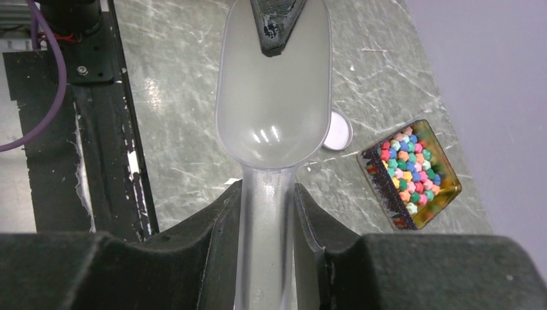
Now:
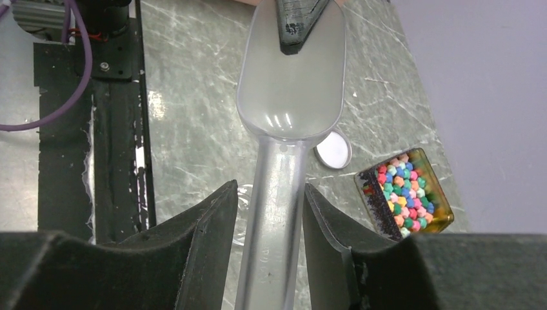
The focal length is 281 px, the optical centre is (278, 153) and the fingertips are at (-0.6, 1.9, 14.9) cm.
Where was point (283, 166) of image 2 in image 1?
[269, 195]
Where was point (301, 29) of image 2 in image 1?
[281, 30]
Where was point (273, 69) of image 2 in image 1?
[254, 76]
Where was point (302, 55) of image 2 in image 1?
[286, 57]
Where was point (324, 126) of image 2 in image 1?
[309, 148]
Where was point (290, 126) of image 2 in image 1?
[278, 142]
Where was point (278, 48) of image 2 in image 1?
[259, 50]
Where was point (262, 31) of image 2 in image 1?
[239, 34]
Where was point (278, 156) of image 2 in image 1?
[263, 187]
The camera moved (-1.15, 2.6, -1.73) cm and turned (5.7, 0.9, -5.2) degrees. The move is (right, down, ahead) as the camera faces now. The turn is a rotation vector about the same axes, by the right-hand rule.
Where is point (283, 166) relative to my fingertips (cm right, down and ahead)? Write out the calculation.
Same point in image 1: (269, 195)
Lens distortion: small
With the camera's turn undone = (269, 195) rotated by (-5.7, -0.9, 5.2) degrees = (259, 223)
Parallax in y = 223 − 166 = 57 px
Pixels from centre = 223 − 153 = 70 px
Depth = (focal length × move down − pixels from centre × move ahead) ÷ parallax = (281 × 2.6 − 70 × (-1.73)) ÷ 57 = (730.6 − (-121.1)) ÷ 57 = 851.7 ÷ 57 = 14.9 cm
Right of the camera = (x − centre x) × depth ÷ focal length = (283 − 278) × 14.9 ÷ 281 = 0.3 cm
Down from the camera = (y − centre y) × depth ÷ focal length = (166 − 153) × 14.9 ÷ 281 = 0.7 cm
Offset = (right, down, depth) − fingertips = (0.3, 0.7, 14.9) − (-0.6, 1.9, 14.9) = (0.9, -1.2, 0.0) cm
Would the fingertips close on that exact spot? maybe
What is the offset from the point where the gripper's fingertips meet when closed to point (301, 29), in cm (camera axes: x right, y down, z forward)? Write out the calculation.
Same point in image 1: (281, 30)
Lens distortion: small
With the camera's turn undone = (281, 30) rotated by (-5.7, -0.9, 5.2) degrees = (286, 63)
Parallax in y = 63 − 29 = 34 px
Pixels from centre = 63 − 153 = -90 px
Depth = (focal length × move down − pixels from centre × move ahead) ÷ parallax = (281 × 2.6 − (-90) × (-1.73)) ÷ 34 = (730.6 − 155.7) ÷ 34 = 574.9 ÷ 34 = 16.9 cm
Right of the camera = (x − centre x) × depth ÷ focal length = (301 − 278) × 16.9 ÷ 281 = 1.4 cm
Down from the camera = (y − centre y) × depth ÷ focal length = (29 − 153) × 16.9 ÷ 281 = -7.5 cm
Offset = (right, down, depth) − fingertips = (1.4, -7.5, 16.9) − (-0.6, 1.9, 14.9) = (2.0, -9.4, 2.0) cm
Would the fingertips close on that exact spot? no
